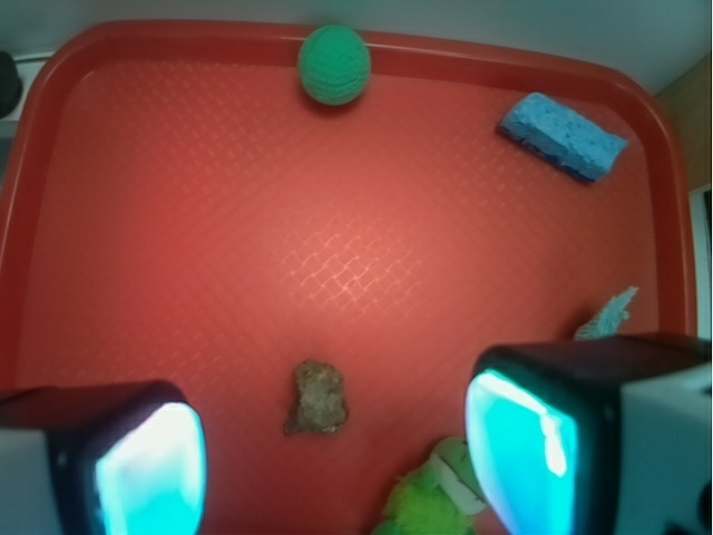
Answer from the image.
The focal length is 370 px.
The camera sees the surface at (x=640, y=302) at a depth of 21 cm.
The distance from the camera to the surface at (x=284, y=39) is 21 cm.
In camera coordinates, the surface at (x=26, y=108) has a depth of 20 cm.
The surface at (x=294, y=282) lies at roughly 20 cm from the camera.
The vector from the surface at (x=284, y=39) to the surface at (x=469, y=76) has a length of 11 cm.
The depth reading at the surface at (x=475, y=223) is 21 cm.
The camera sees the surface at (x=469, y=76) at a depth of 22 cm.
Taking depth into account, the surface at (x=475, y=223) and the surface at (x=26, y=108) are 27 cm apart.
